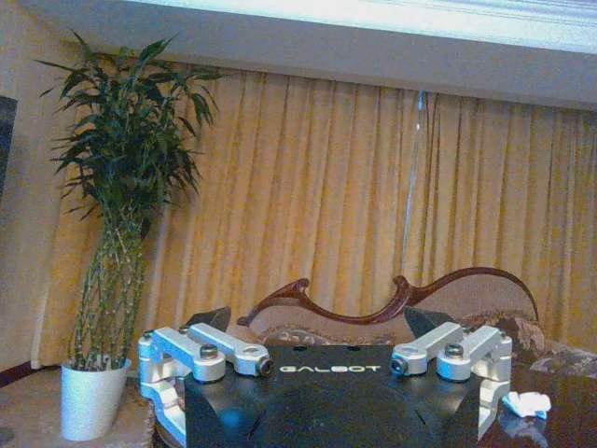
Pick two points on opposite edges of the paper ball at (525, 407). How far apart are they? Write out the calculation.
Physical size ≈ 4.0 cm
Endpoints: (525, 418), (527, 392)
Apparent size = √((527 - 525)² + (418 - 392)²) = 26 px
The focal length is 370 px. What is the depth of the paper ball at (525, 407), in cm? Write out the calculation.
Depth = focal length × physical size / apparent size = 370 × 4.0 / 26 = 56.9 cm
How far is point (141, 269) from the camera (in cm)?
203.7
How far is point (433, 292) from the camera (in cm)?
208.5
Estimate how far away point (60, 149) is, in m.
2.515
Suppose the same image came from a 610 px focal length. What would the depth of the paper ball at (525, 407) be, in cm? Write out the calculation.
Depth = focal length × physical size / apparent size = 610 × 4.0 / 26 = 93.8 cm
